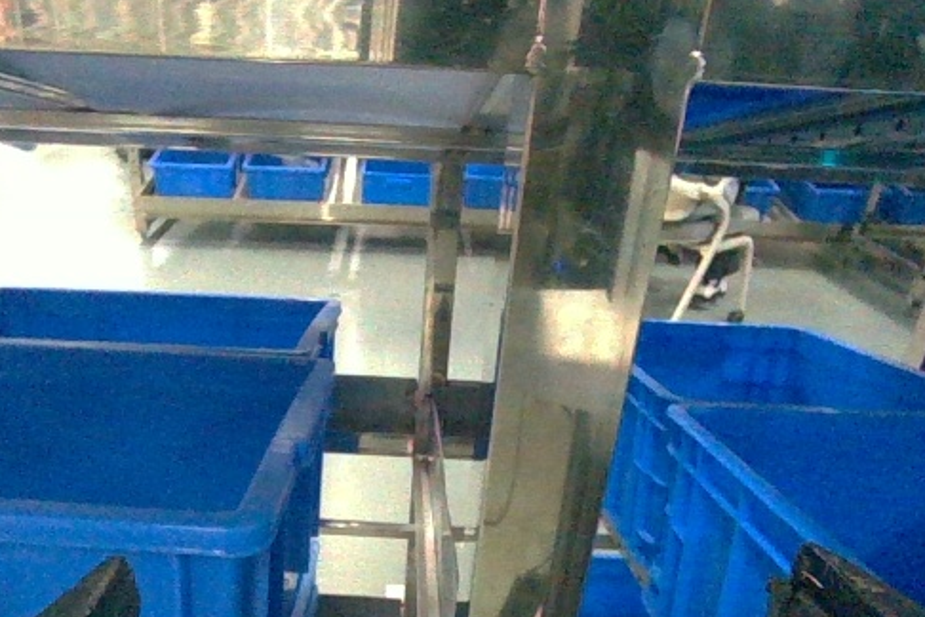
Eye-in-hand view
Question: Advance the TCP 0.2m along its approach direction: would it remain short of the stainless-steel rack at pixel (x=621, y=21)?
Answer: No

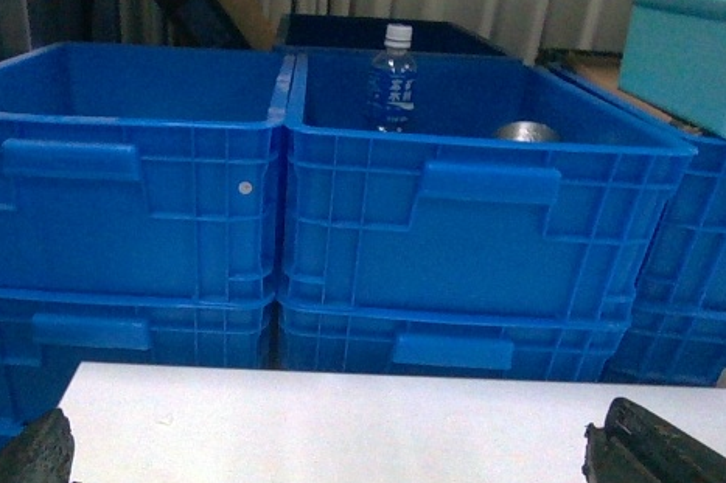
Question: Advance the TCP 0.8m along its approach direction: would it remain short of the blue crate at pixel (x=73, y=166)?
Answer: No

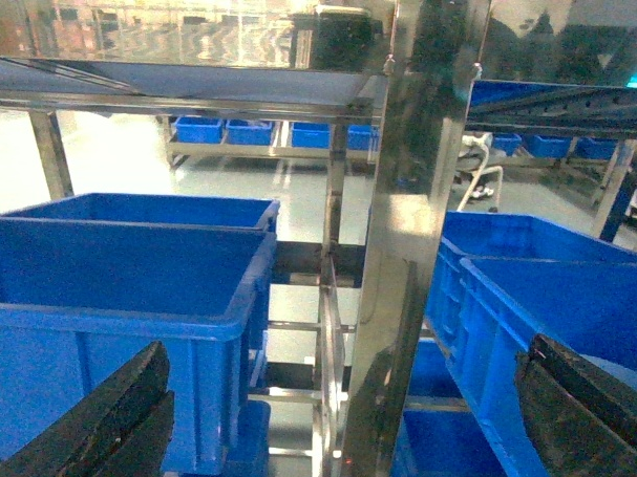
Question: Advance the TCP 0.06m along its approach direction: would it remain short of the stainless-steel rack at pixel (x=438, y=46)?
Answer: Yes

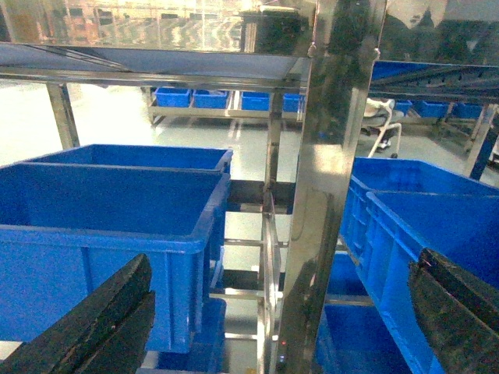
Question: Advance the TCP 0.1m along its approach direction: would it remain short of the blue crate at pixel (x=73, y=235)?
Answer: Yes

